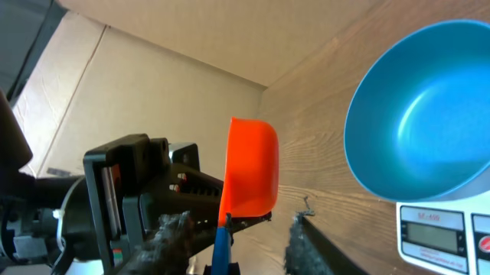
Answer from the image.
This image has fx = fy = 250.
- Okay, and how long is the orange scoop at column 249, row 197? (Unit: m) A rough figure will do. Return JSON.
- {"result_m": 0.05}
